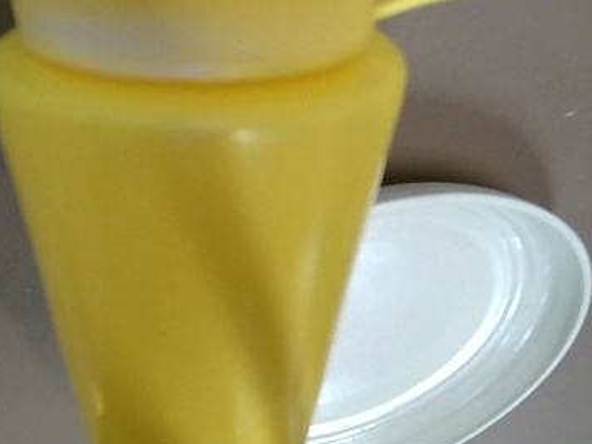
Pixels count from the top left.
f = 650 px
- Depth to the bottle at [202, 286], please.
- 4.1 in or so.
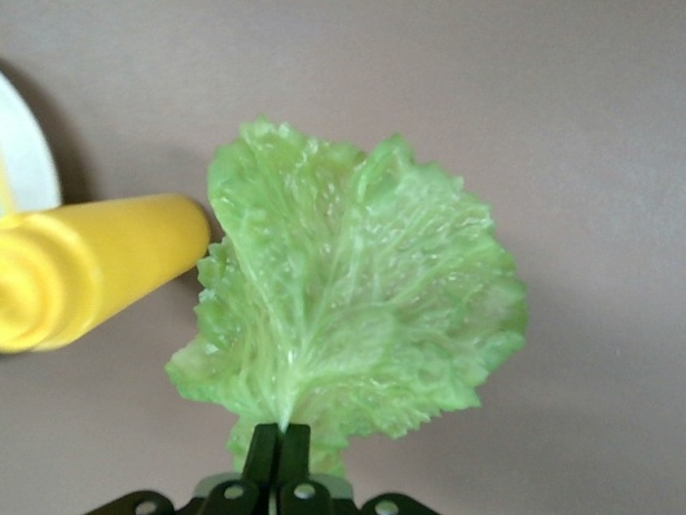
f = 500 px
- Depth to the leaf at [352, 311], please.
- 6.2 in or so.
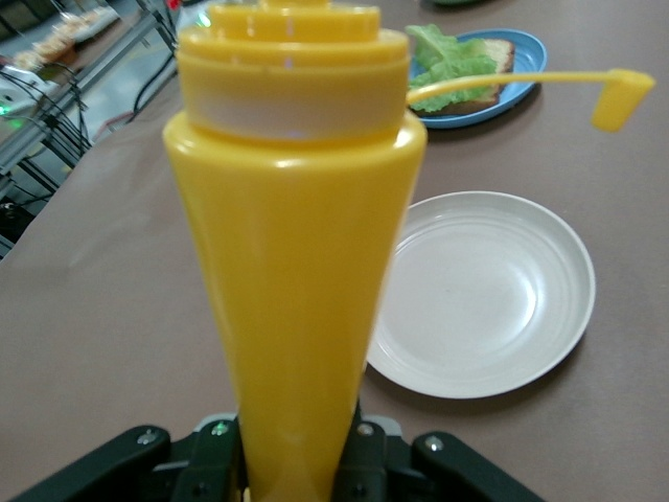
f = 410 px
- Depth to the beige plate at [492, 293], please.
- 13.3 in or so.
